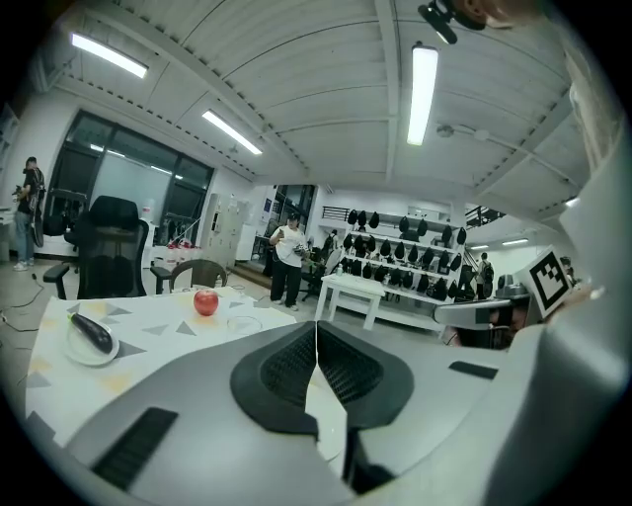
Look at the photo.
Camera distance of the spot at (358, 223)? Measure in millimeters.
2460 mm.
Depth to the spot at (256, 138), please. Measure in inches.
94.5 in.
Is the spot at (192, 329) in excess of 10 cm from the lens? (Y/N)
Y.
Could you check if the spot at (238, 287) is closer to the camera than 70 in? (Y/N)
N.
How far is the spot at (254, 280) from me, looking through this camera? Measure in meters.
3.154 m.
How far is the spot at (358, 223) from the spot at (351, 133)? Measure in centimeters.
150.0 cm.
